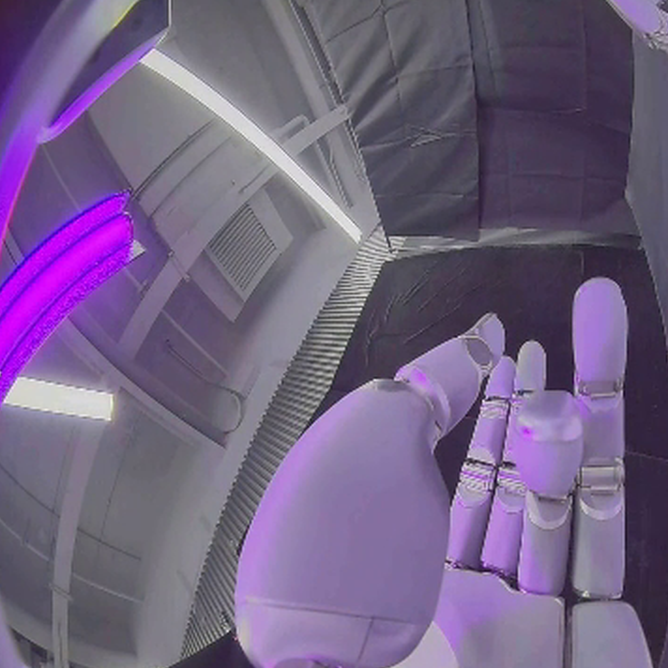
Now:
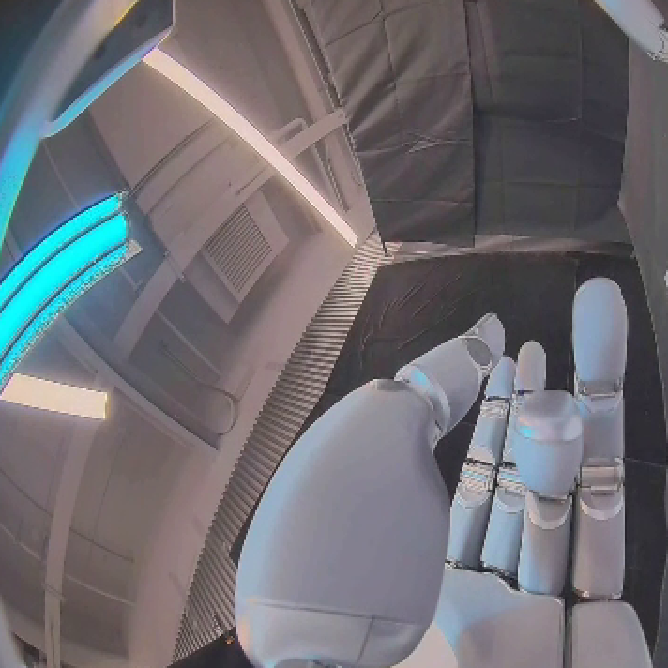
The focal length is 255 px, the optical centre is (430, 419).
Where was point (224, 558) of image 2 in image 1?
[231, 555]
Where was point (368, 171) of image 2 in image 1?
[371, 167]
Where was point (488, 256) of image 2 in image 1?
[493, 249]
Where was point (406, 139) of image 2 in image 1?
[409, 133]
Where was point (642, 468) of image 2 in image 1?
[652, 463]
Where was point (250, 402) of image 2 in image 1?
[256, 400]
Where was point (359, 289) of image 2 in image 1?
[364, 285]
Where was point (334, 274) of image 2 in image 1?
[339, 271]
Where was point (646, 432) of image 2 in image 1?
[654, 427]
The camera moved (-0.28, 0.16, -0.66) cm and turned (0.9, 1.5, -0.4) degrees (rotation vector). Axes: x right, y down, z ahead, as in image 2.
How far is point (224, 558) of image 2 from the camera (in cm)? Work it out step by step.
Match in image 1: (231, 555)
Lens distortion: too large to triangulate
Estimated depth ≈ 91.7 cm
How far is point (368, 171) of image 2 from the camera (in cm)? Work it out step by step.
Match in image 1: (371, 167)
Lens distortion: too large to triangulate
Estimated depth ≈ 111.8 cm
